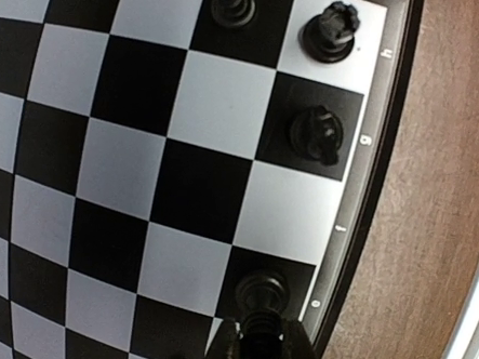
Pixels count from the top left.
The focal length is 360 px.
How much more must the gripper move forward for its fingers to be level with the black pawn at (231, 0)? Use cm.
4.7
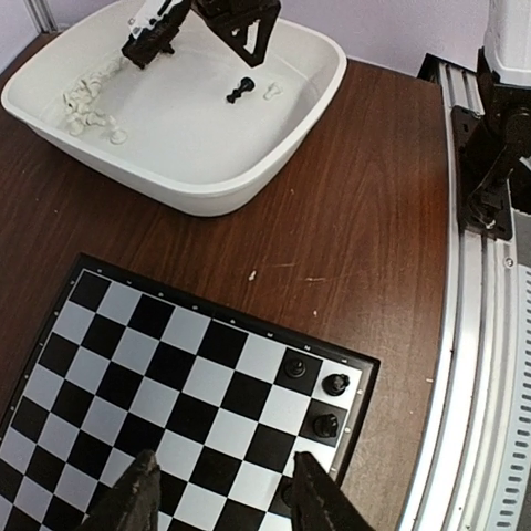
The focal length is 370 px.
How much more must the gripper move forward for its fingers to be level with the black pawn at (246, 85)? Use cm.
40.5
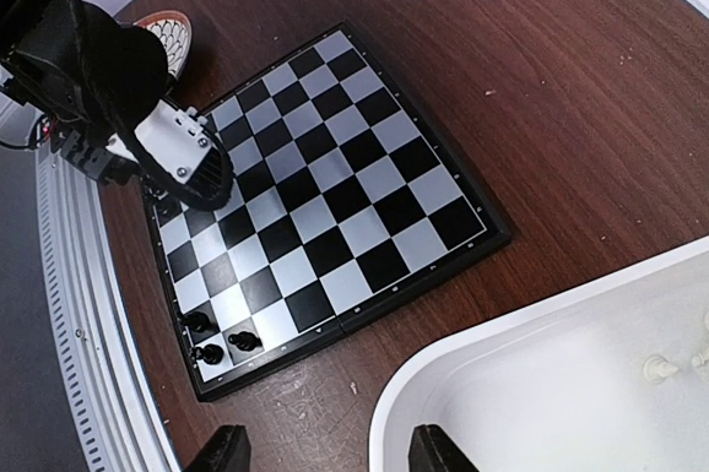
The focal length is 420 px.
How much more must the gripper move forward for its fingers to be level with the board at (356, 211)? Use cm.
24.0
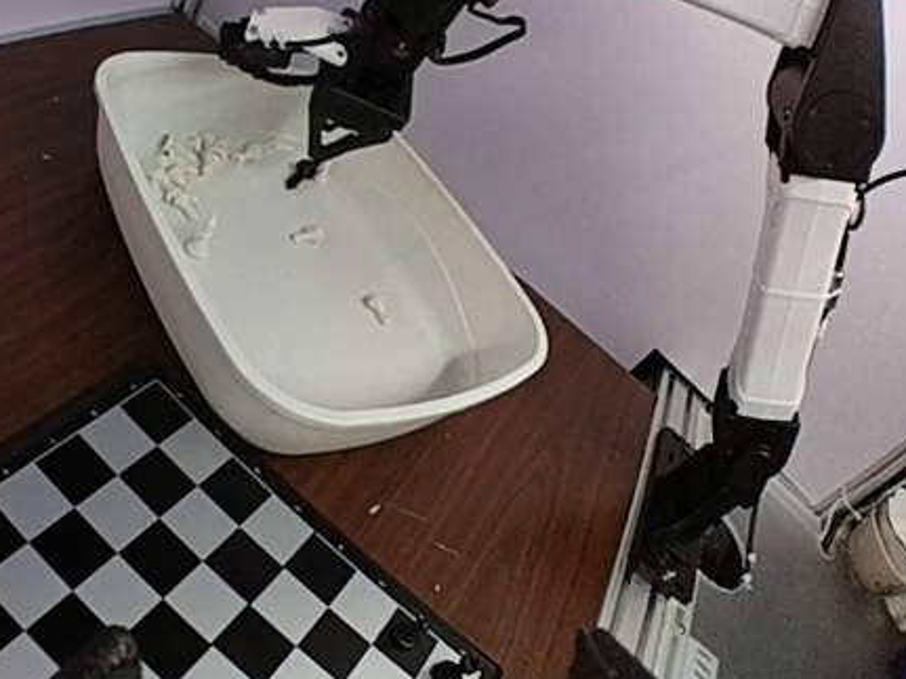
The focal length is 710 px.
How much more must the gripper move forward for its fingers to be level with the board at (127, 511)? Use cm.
20.0
